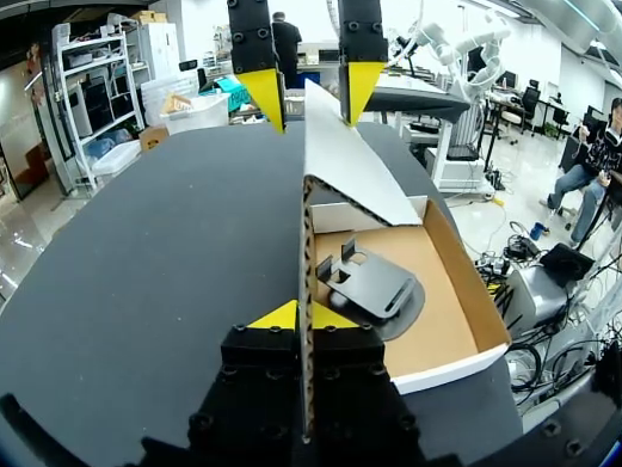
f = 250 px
Weighing the point at column 210, row 379 against the point at column 266, row 203 for camera distance, the nearer is the point at column 210, row 379.
Measured from the camera, the point at column 177, row 290 is 23.2 cm away.
Along the viewing axis, the point at column 247, row 213 lies beyond the point at column 152, row 305 by 11.3 cm.
In terms of distance to the camera, between the point at column 149, row 40 and the point at column 173, row 99 the larger belongs to the point at column 149, row 40.
The estimated distance from the point at column 266, row 203 to the point at column 210, row 379 is 24.0 cm.
The 3D distance between the point at column 152, row 305 and the point at column 149, row 40 comes to 435.6 cm.
